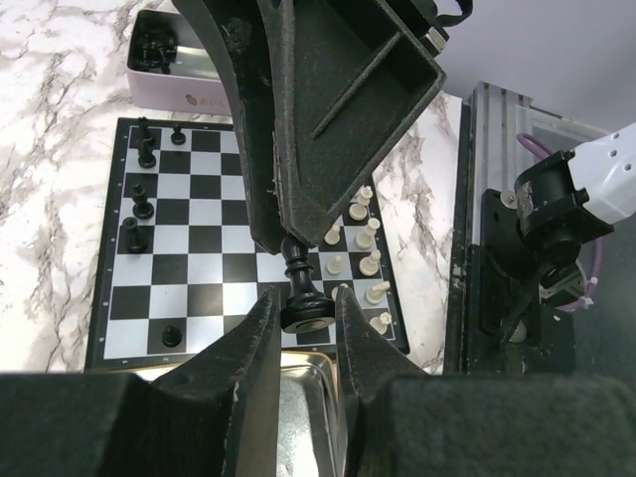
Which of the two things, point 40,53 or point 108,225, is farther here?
point 40,53

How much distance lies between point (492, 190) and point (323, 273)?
0.270m

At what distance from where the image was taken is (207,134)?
49.2cm

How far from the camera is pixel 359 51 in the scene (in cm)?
15.8

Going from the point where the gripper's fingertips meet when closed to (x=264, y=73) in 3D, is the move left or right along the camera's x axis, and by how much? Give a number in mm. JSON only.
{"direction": "left", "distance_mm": 19}

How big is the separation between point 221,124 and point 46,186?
0.191 metres

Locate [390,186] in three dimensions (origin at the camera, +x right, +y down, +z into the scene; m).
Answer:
(0.089, -0.064, 0.531)

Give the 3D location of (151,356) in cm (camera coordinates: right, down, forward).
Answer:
(-13.9, 9.9, 36.2)

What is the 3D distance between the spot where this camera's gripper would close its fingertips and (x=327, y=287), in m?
0.279

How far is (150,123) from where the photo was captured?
48.4cm

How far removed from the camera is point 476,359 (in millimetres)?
436

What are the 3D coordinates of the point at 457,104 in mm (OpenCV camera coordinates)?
(210, -200, 639)

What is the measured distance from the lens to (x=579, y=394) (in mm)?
33

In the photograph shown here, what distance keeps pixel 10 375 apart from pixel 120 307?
0.375 metres

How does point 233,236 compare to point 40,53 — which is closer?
point 233,236

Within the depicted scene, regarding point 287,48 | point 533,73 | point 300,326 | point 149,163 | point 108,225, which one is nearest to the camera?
point 300,326

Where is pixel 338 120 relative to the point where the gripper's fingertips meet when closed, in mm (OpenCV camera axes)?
(10, -62, 4)

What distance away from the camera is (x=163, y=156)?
464 millimetres

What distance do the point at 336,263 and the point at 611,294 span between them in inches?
13.91

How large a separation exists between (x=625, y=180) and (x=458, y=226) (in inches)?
7.98

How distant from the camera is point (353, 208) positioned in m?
0.474

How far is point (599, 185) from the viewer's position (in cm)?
35.0

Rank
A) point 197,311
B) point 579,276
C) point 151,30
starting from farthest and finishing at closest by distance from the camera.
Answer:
point 151,30, point 579,276, point 197,311

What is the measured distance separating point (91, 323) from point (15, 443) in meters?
0.380

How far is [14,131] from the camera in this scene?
0.462 m

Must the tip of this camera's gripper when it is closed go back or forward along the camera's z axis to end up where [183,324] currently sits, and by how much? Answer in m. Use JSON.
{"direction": "forward", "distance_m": 0.232}

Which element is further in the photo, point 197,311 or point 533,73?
point 533,73
